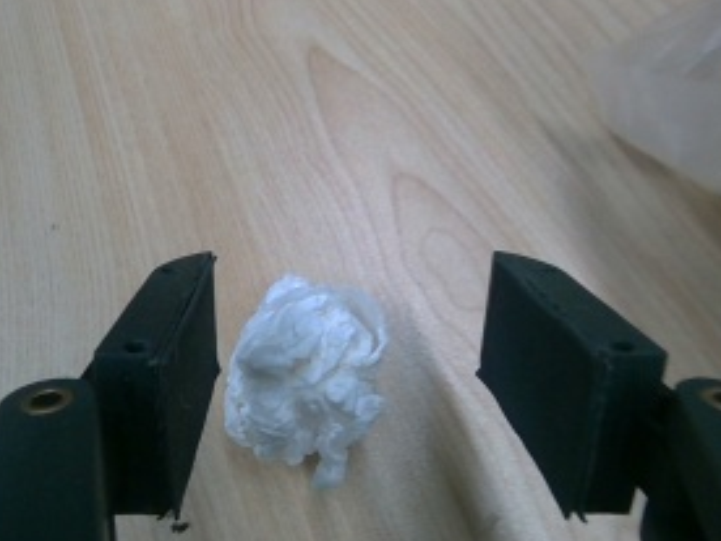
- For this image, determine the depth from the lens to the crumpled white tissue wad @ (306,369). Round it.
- Around 12 centimeters.
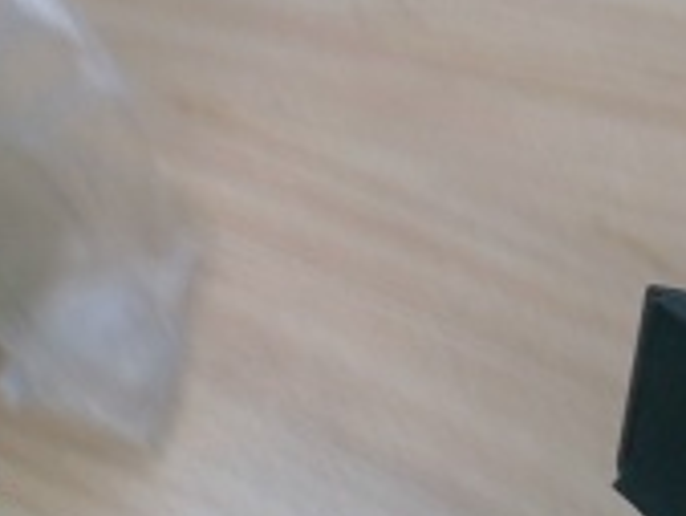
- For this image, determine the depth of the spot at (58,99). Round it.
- Around 18 centimeters.
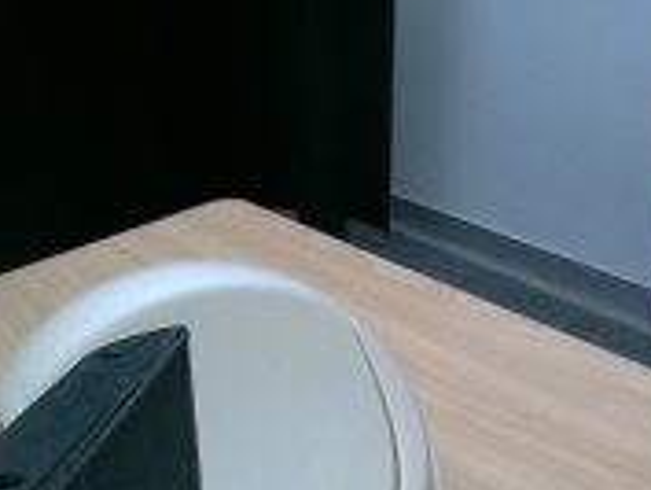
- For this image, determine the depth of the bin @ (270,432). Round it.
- Around 21 centimeters.
